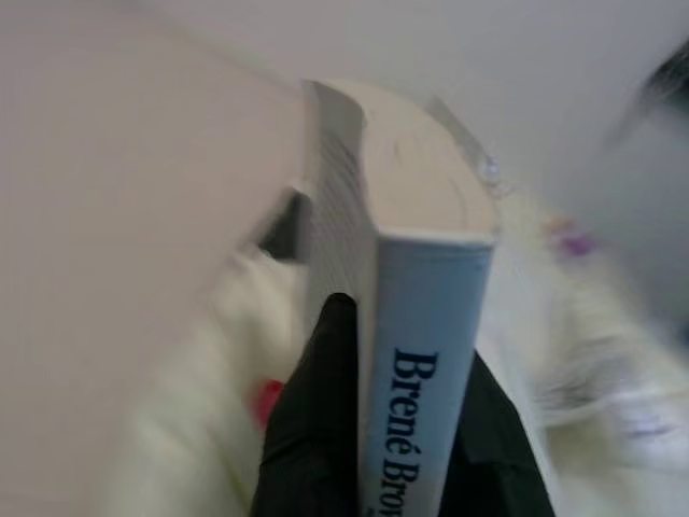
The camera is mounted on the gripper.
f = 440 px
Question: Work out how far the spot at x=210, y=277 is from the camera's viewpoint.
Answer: ~37.0 cm

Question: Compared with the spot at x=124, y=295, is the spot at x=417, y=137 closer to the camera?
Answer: Yes

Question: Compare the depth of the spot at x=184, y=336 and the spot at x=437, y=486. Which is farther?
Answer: The spot at x=184, y=336

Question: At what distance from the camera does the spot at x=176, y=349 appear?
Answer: ~30.2 cm

